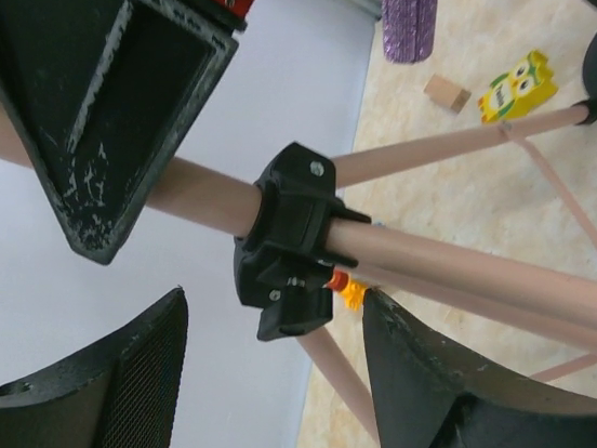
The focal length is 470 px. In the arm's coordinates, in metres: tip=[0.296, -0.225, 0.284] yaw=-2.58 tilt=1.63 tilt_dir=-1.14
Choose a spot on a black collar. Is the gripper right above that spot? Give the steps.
Black collar: at (291, 236)
Where the gripper would land: (290, 306)
Error right in the picture ≈ 0.021 m
Error up in the picture ≈ 0.007 m
Picture right, in the arm's axes = (cos(yaw), sin(yaw)) = (cos(-2.58), sin(-2.58)) = (-0.846, -0.533)
Picture up, in the arm's axes = (-sin(yaw), cos(yaw)) = (0.533, -0.846)
Move = error right * picture right + error up * picture up = 0.021 * (-0.846, -0.533) + 0.007 * (0.533, -0.846) = (-0.014, -0.017) m
Target = tip + move = (0.296, -0.225) + (-0.014, -0.017) = (0.282, -0.242) m
Distance to move = sqrt((-0.014)^2 + (-0.017)^2) = 0.022 m
Lined up (within 0.02 m)? 0.022 >= 0.02, so no
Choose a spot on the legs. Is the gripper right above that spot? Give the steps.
Legs: at (460, 144)
Where the gripper would land: (290, 306)
Error right in the picture ≈ 0.034 m
Error up in the picture ≈ 0.111 m
Picture right, in the arm's axes = (cos(yaw), sin(yaw)) = (cos(-2.58), sin(-2.58)) = (-0.846, -0.533)
Picture up, in the arm's axes = (-sin(yaw), cos(yaw)) = (0.533, -0.846)
Move = error right * picture right + error up * picture up = 0.034 * (-0.846, -0.533) + 0.111 * (0.533, -0.846) = (0.030, -0.112) m
Target = tip + move = (0.296, -0.225) + (0.030, -0.112) = (0.326, -0.337) m
Distance to move = sqrt(0.030^2 + (-0.112)^2) = 0.116 m
Lined up (within 0.02 m)? 0.116 >= 0.02, so no
